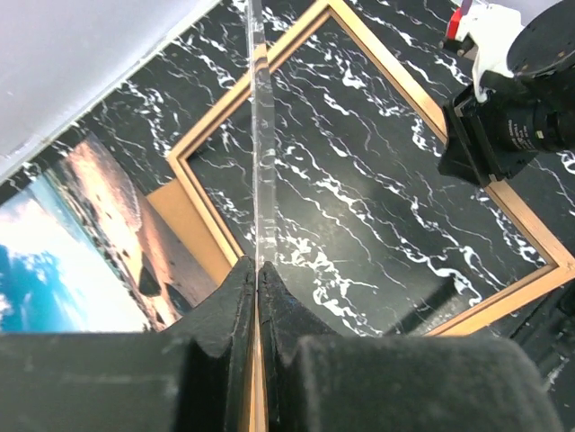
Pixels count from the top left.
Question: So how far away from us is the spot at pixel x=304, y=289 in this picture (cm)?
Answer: 55.4 cm from the camera.

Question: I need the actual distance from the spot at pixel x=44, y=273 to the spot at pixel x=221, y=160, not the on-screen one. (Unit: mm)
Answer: I get 322 mm.

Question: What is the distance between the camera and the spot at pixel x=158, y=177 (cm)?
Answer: That's 61.2 cm.

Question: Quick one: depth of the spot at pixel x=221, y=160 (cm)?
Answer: Roughly 61.7 cm from the viewpoint.

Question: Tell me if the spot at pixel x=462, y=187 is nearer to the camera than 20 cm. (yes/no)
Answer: no

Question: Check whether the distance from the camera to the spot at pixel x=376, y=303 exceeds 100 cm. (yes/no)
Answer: no

